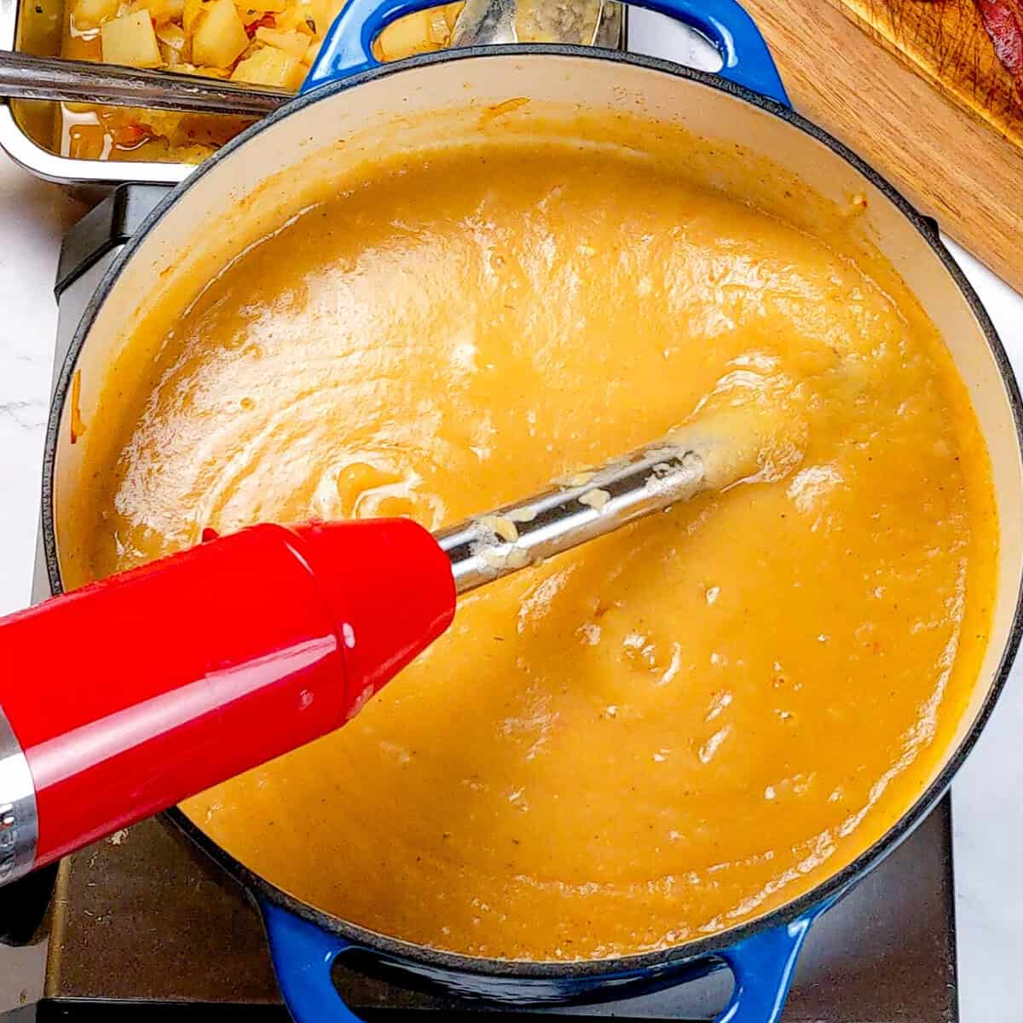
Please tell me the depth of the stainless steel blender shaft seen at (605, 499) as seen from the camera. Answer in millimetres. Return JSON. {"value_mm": 510}
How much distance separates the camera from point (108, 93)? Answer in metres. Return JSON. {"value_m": 0.58}
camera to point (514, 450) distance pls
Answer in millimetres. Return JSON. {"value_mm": 548}
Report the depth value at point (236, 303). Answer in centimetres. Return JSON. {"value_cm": 57}
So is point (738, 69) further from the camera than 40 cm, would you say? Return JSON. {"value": true}
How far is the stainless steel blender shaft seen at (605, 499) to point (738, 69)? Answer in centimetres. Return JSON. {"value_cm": 13}
